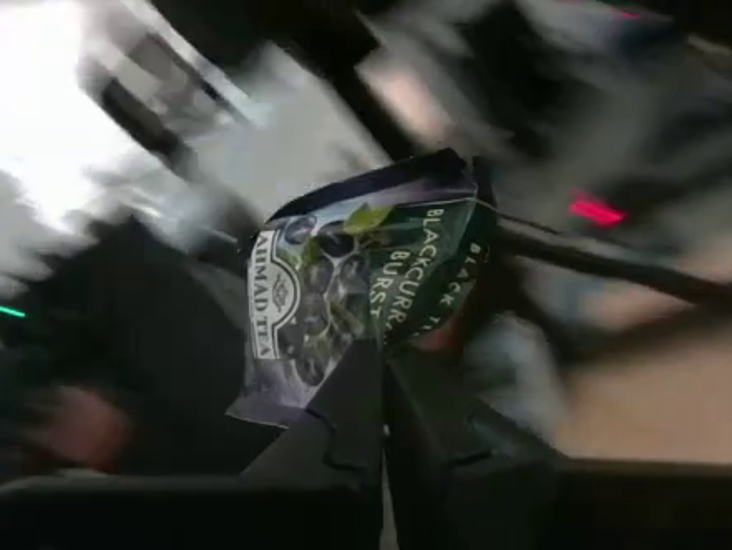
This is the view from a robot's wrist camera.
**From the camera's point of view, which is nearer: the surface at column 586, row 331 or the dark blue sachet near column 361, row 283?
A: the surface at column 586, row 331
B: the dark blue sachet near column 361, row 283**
B

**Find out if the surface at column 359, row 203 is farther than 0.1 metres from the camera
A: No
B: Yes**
B

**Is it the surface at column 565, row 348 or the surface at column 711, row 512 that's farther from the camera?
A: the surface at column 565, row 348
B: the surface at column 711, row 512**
A

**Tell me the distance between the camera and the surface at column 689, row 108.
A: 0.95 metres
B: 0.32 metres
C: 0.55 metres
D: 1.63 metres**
A

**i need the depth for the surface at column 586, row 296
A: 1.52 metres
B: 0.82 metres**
B

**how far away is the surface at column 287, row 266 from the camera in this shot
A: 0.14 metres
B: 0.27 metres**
A

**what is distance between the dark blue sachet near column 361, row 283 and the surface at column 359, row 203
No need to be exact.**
0.02 metres.

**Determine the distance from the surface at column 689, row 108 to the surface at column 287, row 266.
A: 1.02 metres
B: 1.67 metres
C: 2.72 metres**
A

